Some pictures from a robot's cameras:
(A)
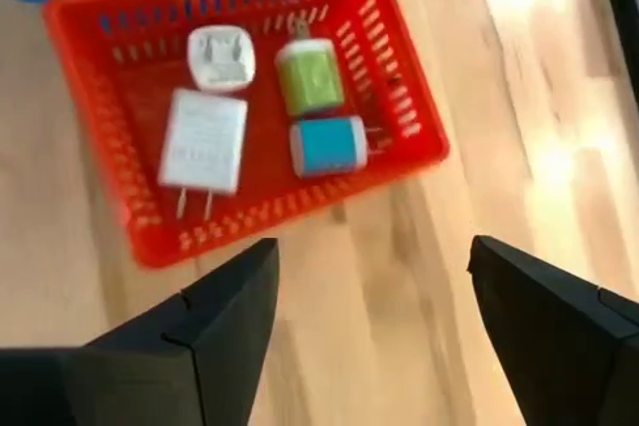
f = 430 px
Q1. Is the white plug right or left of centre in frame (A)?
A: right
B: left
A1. B

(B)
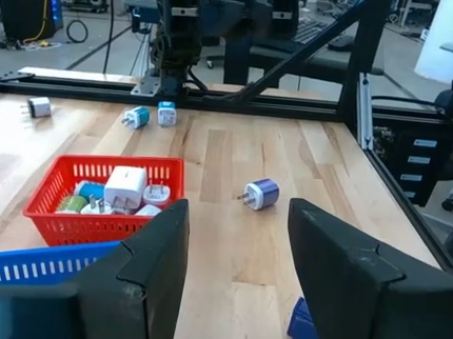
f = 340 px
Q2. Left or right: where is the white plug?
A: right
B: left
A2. B

